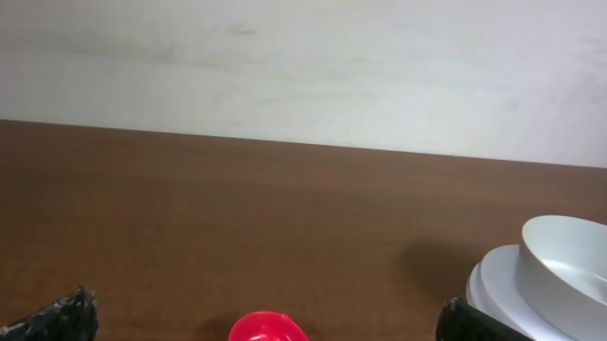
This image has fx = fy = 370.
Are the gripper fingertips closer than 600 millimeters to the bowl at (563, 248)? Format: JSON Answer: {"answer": true}
